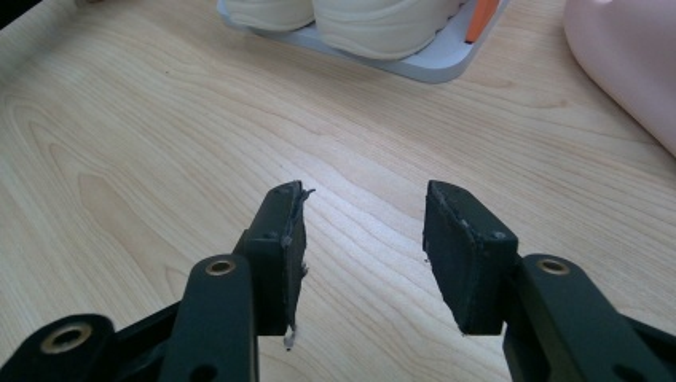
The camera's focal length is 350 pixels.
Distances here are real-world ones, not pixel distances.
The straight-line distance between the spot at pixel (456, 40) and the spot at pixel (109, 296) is 28 cm.
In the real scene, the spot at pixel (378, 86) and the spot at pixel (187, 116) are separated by 15 cm, point to point.
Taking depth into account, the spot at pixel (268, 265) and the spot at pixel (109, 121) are 29 cm apart.
